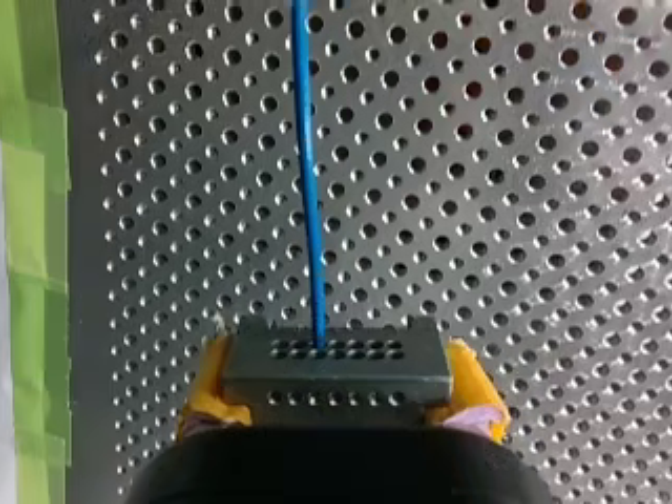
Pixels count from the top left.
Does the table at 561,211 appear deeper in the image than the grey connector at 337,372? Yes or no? yes
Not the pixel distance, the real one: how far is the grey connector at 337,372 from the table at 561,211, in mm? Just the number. 245
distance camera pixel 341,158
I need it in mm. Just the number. 336
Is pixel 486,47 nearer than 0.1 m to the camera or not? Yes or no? no
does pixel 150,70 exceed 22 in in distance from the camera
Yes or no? no
